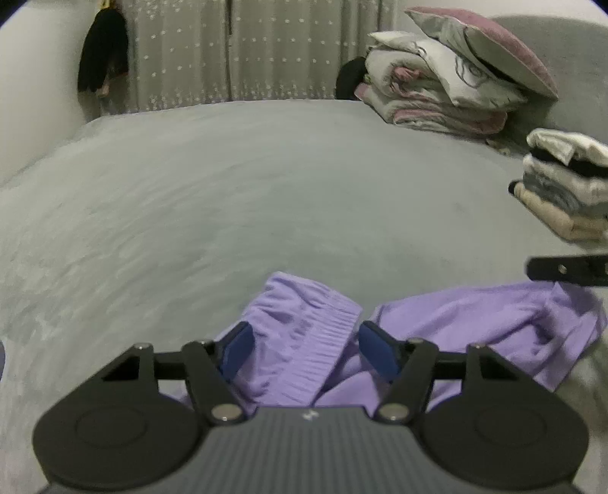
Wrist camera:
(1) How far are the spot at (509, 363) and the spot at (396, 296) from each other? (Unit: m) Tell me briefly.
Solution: Approximately 0.16 metres.
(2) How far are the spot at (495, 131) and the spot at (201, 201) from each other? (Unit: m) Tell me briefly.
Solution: Approximately 1.03 metres.
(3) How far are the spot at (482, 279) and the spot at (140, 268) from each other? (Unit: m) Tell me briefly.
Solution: Approximately 0.34 metres.
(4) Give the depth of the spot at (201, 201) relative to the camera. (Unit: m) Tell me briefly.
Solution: Somewhere near 0.35 metres.
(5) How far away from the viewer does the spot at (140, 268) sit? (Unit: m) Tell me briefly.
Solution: That's 0.24 metres.
